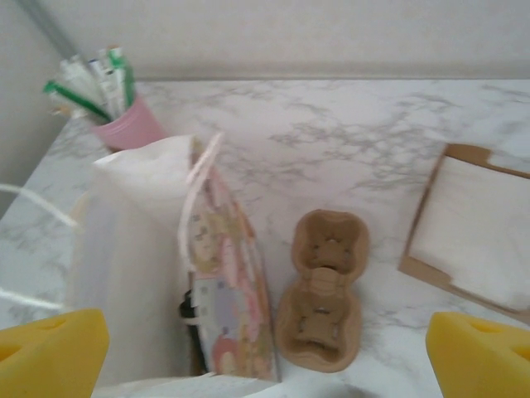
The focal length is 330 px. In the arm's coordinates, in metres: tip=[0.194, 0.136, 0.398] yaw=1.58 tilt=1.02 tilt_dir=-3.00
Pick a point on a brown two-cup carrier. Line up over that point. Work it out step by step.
Brown two-cup carrier: pixel (325, 290)
Spot straight below the gripper: (332, 393)
Error right in the picture: about 0.005 m, ignoring height (the point only appears left of the landing spot because of the viewpoint)
Error up in the picture: about 0.115 m
Picture right, in the arm's axes = (cos(yaw), sin(yaw)) = (cos(1.58), sin(1.58)) = (-0.009, 1.000)
Picture up, in the arm's axes = (-sin(yaw), cos(yaw)) = (-1.000, -0.009)
Move = error right * picture right + error up * picture up = 0.005 * (-0.009, 1.000) + 0.115 * (-1.000, -0.009) = (-0.115, 0.004) m
Goal = tip + move = (0.194, 0.136) + (-0.115, 0.004) = (0.079, 0.140) m
Length of the move = sqrt((-0.115)^2 + 0.004^2) = 0.115 m
Lined up before moving (within 0.02 m)? 0.115 >= 0.02, so no
